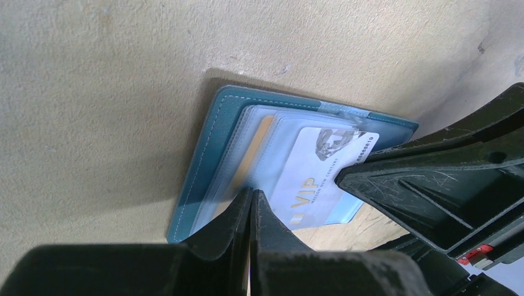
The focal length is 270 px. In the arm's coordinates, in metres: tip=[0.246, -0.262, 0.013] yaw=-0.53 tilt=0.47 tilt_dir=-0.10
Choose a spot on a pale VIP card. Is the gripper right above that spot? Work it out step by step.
Pale VIP card: pixel (330, 149)
Where the gripper would land: (245, 182)
Gap right in the image ≈ 0.048 m
Gap up in the image ≈ 0.018 m
Image right, in the arm's axes = (cos(yaw), sin(yaw)) = (cos(-0.53), sin(-0.53)) = (0.863, -0.506)
Image up, in the arm's axes = (-sin(yaw), cos(yaw)) = (0.506, 0.863)
Move = gap right * image right + gap up * image up = 0.048 * (0.863, -0.506) + 0.018 * (0.506, 0.863) = (0.051, -0.009) m
New position = tip + move = (0.246, -0.262) + (0.051, -0.009) = (0.297, -0.271) m
Distance to move = sqrt(0.051^2 + (-0.009)^2) = 0.052 m
Lined up (within 0.02 m)? 0.052 >= 0.02, so no
